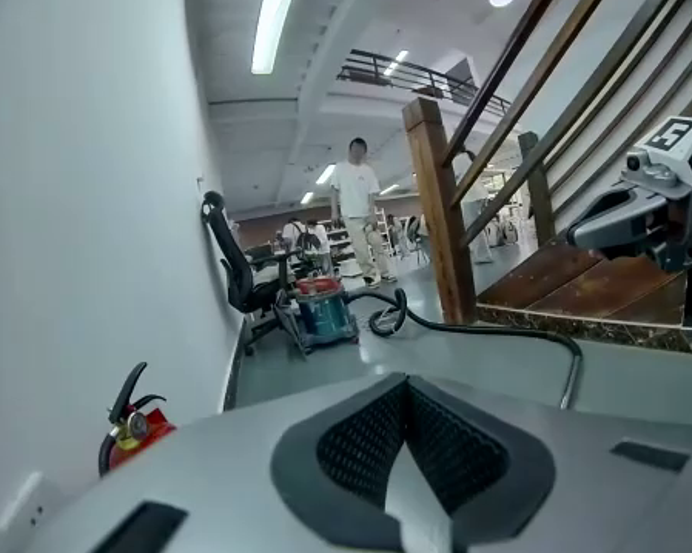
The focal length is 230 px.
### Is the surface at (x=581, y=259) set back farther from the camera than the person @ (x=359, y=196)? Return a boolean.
False

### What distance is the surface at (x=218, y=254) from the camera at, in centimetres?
Approx. 191.5 cm.

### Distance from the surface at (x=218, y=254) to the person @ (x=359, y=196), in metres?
Approx. 1.694 m.

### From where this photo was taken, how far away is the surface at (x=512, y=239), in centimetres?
Approx. 346.5 cm.

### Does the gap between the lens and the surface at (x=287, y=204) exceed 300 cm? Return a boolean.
True

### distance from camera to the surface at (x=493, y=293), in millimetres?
Approx. 1082 mm.

